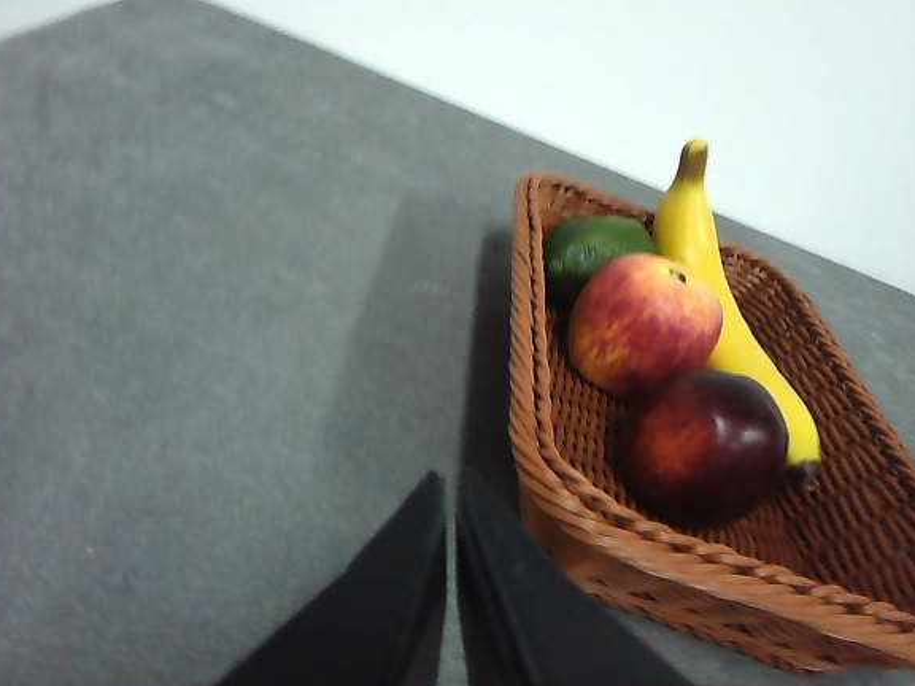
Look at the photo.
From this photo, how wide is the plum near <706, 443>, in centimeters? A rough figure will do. 7 cm.
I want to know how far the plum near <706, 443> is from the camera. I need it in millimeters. 280 mm.
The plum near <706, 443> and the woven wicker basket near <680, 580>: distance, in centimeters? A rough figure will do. 7 cm.
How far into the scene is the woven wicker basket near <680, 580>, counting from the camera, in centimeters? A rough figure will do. 22 cm.
